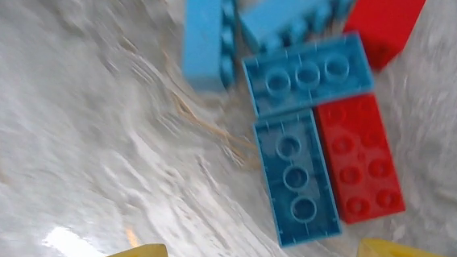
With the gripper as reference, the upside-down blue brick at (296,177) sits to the right.
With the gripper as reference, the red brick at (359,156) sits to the right.
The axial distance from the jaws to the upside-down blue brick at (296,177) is 67 mm.
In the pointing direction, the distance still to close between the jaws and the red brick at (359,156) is 73 mm.
